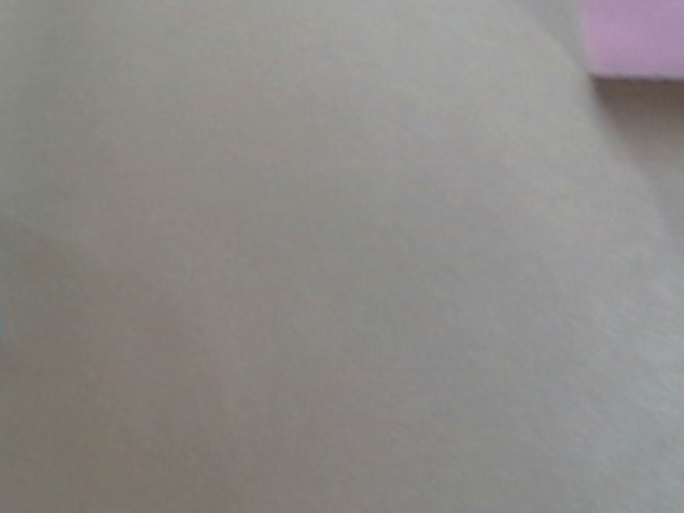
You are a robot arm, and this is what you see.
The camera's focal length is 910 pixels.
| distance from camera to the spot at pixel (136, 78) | 0.331 m |
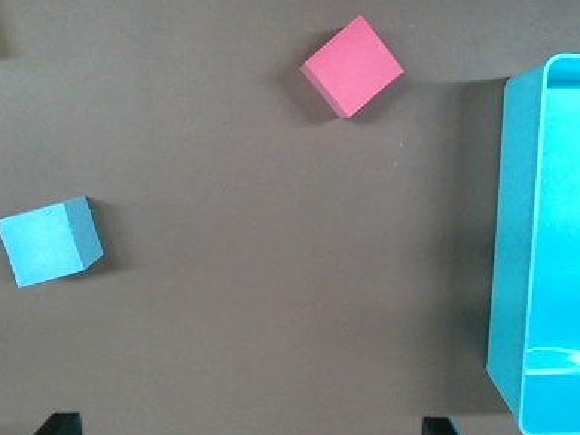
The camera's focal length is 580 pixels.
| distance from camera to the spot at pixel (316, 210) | 0.554 m |
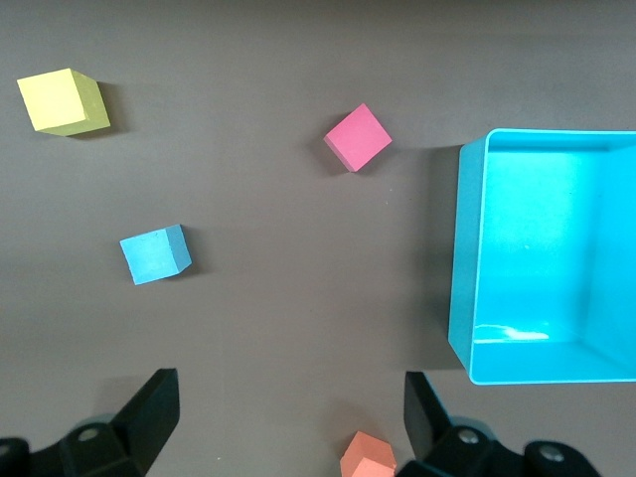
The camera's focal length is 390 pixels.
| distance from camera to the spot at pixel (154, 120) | 0.517 m |
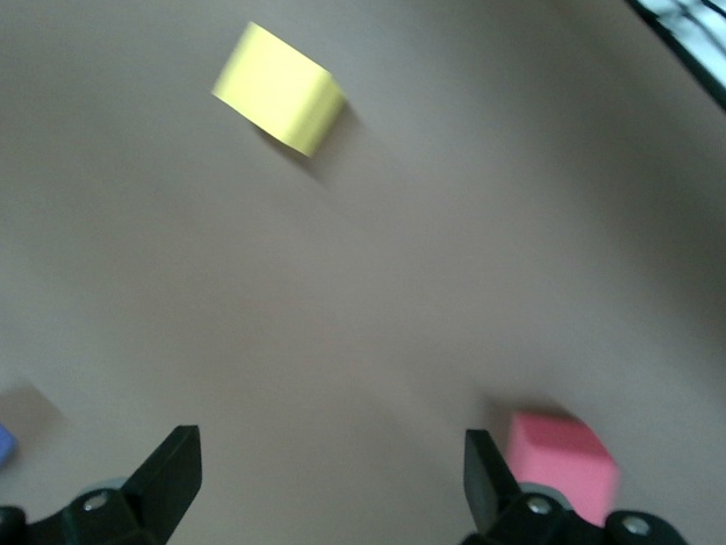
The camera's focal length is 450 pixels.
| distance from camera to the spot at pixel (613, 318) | 0.362 m |
